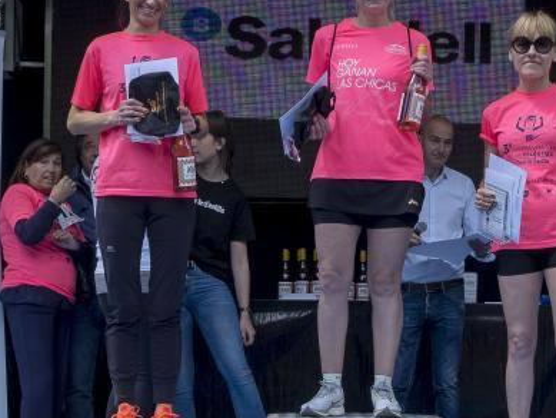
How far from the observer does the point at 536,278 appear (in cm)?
476

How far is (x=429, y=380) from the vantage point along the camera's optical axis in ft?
22.4

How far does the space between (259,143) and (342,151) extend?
3471mm

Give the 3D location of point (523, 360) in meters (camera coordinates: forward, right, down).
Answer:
(4.78, 0.83, 0.51)

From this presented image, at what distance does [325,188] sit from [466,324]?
2519mm

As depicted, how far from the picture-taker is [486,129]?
495 centimetres

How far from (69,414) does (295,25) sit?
2.63 metres

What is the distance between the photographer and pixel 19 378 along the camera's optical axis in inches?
260

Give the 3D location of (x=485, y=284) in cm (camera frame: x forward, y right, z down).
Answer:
(811, 118, 43)

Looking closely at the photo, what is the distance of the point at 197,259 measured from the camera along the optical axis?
6.22 metres

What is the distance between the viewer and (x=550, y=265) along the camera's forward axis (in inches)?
186

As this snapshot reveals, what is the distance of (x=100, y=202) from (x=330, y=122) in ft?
2.51

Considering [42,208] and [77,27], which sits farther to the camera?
[77,27]

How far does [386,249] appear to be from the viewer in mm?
4565

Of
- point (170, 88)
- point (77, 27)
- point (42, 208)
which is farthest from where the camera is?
point (77, 27)

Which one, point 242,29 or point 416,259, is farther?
point 242,29

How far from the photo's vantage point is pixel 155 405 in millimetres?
4556

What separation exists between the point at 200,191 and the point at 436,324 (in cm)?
124

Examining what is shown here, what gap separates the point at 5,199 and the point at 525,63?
2.61 meters

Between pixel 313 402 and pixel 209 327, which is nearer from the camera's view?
pixel 313 402

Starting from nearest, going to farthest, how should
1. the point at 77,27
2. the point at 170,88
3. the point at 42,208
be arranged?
the point at 170,88, the point at 42,208, the point at 77,27

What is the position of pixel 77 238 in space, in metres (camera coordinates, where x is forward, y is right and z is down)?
(6.29, -0.86, 0.13)

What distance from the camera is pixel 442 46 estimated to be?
7.95 meters
